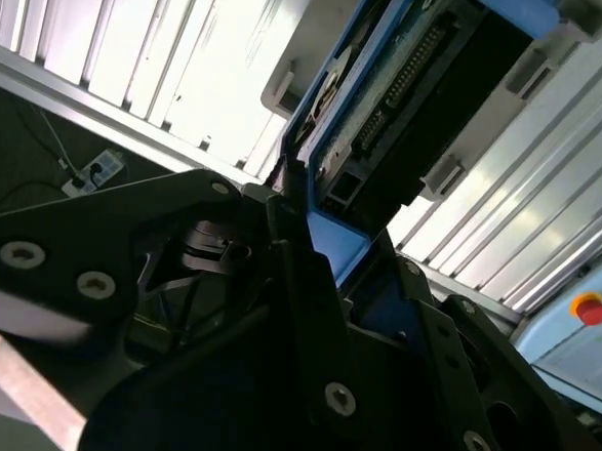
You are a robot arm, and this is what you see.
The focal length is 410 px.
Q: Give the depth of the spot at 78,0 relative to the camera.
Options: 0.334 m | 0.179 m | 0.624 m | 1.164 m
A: 0.334 m
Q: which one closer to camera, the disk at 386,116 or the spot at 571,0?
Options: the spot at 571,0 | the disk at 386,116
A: the disk at 386,116
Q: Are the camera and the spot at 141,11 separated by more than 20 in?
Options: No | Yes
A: No
